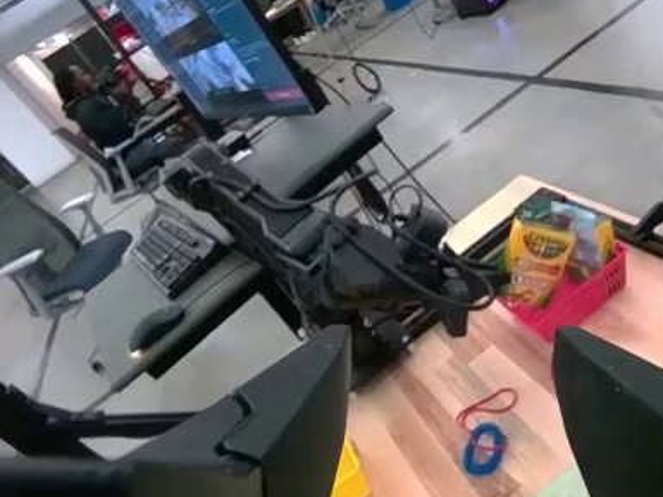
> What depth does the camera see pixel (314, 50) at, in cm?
About 577.1 centimeters.
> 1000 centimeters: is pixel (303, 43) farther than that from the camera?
No.
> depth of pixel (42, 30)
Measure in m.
About 4.686 meters.
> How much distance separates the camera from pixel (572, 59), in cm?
About 330.7 centimeters.
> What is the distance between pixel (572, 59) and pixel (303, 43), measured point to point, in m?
About 3.187 meters.
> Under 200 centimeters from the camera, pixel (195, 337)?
Yes.
